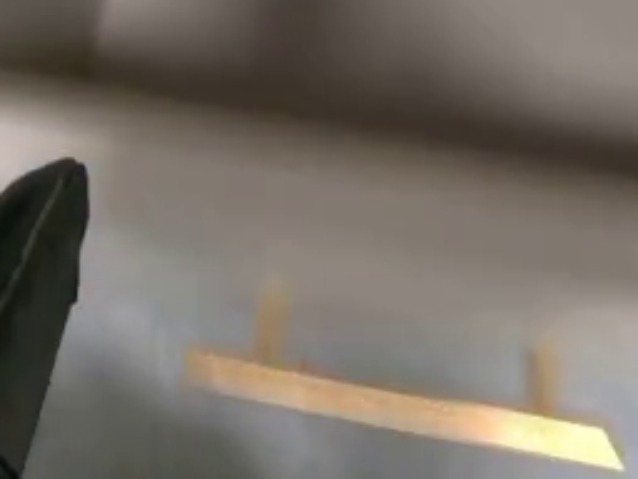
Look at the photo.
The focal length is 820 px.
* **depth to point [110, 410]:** 70.2 cm
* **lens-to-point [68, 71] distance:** 36.8 cm
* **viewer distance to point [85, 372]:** 71.0 cm
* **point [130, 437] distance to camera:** 69.6 cm
